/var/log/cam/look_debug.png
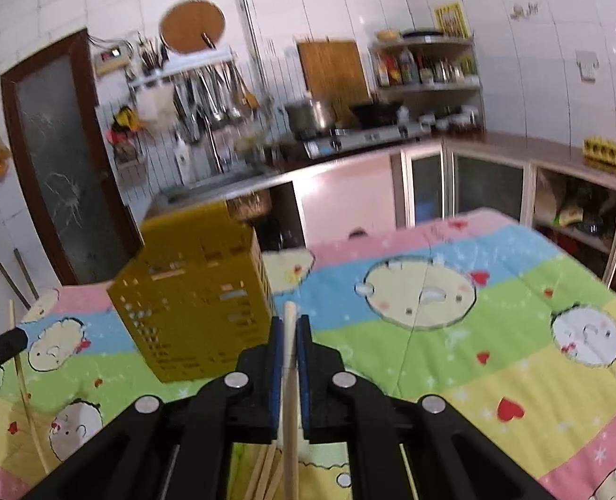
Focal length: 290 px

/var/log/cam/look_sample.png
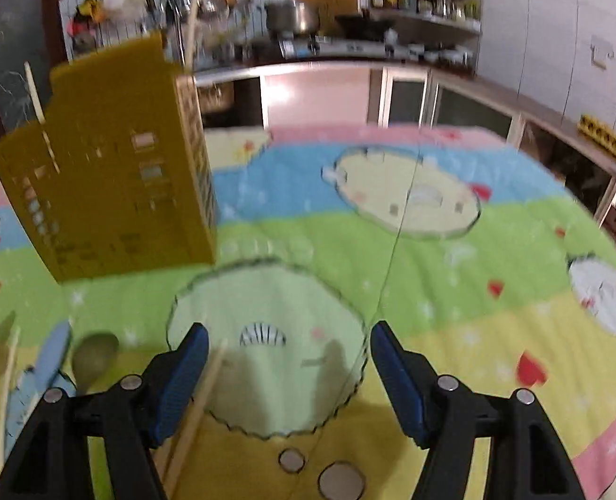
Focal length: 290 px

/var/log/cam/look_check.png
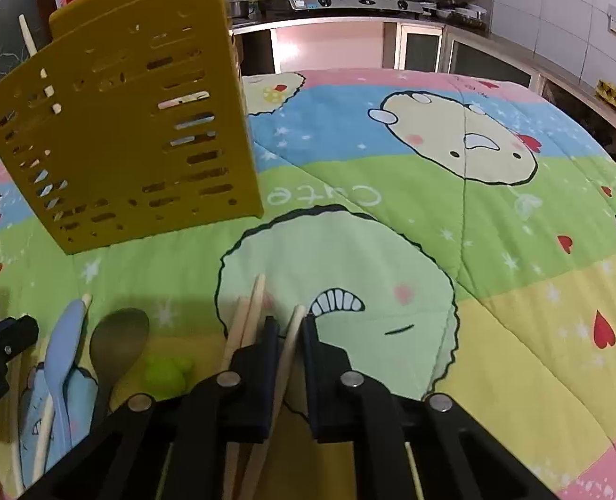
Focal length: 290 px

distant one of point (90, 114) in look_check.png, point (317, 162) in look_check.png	Point (317, 162) in look_check.png.
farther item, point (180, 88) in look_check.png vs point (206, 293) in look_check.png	Point (206, 293) in look_check.png.
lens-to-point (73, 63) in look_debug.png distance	3 feet.
